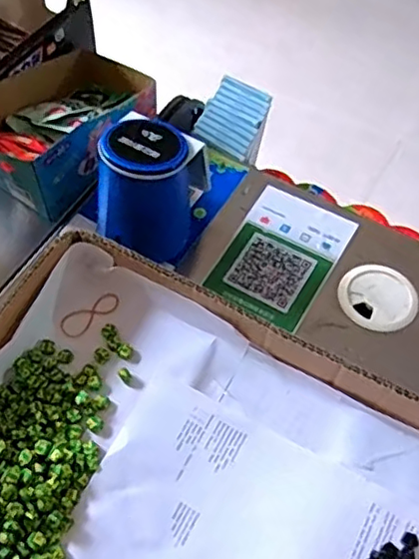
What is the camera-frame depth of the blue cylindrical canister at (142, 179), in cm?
55.2
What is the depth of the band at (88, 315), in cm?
53.8
